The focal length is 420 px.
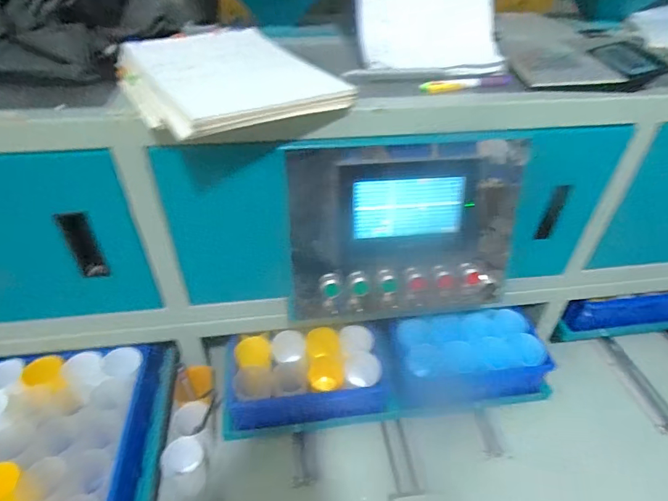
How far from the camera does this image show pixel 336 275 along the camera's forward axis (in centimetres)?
64.8

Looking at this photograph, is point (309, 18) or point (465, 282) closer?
point (465, 282)

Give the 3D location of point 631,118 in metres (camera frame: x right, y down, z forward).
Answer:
(0.438, -0.195, 0.624)

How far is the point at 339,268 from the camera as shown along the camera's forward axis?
0.644 m

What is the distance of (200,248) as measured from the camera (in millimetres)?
673

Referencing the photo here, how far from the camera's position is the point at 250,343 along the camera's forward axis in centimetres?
76.3

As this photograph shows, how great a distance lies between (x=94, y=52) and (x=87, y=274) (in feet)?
1.187

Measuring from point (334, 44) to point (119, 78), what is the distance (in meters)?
0.453

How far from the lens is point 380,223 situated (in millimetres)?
609

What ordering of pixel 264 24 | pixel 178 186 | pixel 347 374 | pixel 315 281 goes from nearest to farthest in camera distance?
pixel 178 186 → pixel 315 281 → pixel 347 374 → pixel 264 24

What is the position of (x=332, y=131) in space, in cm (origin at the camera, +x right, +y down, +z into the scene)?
(-0.2, -16.7, 59.6)

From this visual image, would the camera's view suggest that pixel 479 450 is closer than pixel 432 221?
No

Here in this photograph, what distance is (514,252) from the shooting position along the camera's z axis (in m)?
0.687

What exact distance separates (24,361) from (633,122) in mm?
1076

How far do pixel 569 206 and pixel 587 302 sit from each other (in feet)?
1.065

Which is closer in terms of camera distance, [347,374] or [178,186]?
[178,186]

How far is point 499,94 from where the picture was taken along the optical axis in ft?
2.083

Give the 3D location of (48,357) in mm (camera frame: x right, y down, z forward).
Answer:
(-516, 193, 765)

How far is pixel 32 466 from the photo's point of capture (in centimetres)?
60.3

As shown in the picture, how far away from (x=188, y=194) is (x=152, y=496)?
49.9cm

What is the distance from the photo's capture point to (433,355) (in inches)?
32.04

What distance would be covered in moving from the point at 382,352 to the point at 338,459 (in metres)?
0.207

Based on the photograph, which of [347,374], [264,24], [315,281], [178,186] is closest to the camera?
[178,186]
